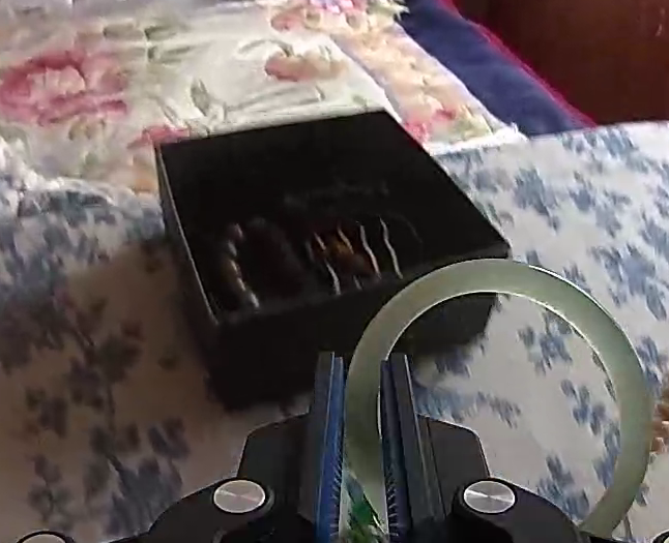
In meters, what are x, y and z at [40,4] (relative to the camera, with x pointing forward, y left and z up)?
(1.784, 0.969, 0.845)

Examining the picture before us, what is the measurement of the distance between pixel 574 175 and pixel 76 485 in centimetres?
35.2

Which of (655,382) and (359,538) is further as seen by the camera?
(655,382)

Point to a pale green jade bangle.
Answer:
(582, 329)

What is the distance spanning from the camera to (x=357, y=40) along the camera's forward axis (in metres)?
1.257

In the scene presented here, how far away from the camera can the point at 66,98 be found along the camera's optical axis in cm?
102.6

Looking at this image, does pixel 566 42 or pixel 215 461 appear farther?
pixel 566 42

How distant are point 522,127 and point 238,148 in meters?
0.817

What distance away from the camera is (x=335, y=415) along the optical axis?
106 millimetres

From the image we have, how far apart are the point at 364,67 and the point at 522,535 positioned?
116.1 cm

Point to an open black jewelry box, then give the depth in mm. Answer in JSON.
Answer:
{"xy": [333, 194], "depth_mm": 346}

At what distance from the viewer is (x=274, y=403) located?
0.265 metres

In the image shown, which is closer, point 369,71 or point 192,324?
point 192,324

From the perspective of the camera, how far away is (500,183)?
15.45 inches

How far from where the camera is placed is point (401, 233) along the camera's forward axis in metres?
0.330

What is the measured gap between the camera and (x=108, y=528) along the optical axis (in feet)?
0.710

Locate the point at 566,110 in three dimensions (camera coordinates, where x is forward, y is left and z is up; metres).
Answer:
(1.071, -0.420, 0.288)

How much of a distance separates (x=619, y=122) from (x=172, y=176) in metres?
1.539

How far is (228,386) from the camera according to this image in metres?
0.246
